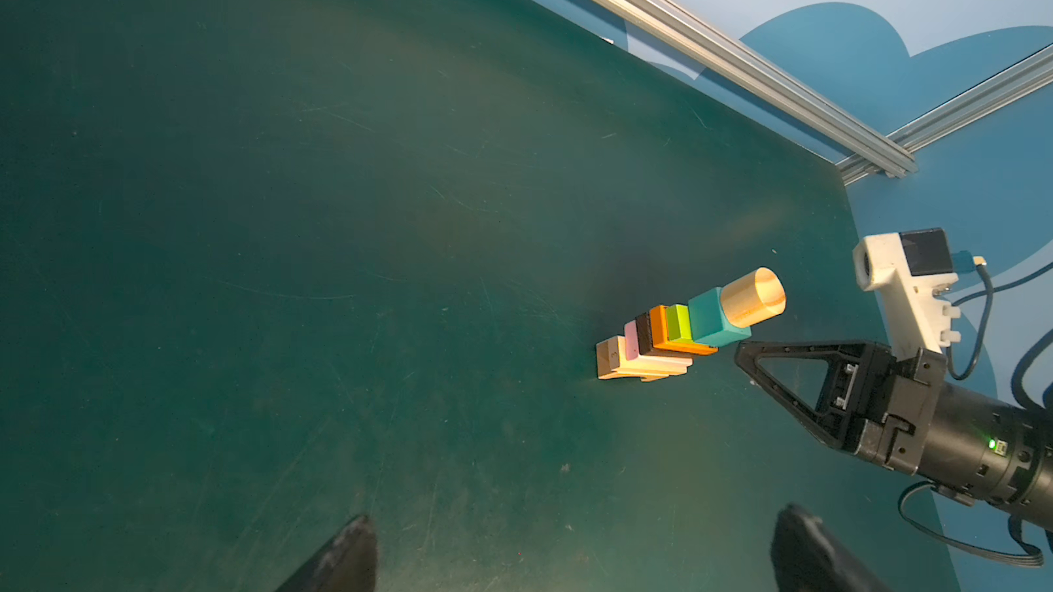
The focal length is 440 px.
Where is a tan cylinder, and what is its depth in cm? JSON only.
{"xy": [751, 297], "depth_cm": 28.0}
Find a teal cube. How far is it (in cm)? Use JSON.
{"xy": [712, 328], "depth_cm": 30.5}
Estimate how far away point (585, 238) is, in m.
0.43
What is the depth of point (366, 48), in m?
0.36
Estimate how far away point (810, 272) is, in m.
0.65
